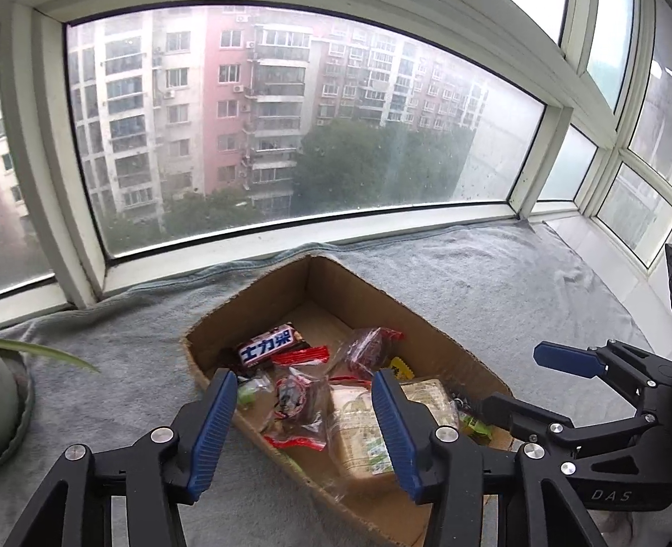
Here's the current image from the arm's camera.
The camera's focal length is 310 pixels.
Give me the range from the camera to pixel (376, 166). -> Roughly 16.9 in.
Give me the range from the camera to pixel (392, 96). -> Roughly 14.2 in.
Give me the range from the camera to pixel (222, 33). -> Roughly 8.5 in.
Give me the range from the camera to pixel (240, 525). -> Roughly 6.5 in.
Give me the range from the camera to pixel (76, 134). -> Roughly 7.7 in.
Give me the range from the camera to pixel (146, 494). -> Roughly 1.8 in.
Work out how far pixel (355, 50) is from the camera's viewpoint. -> Roughly 11.5 in.
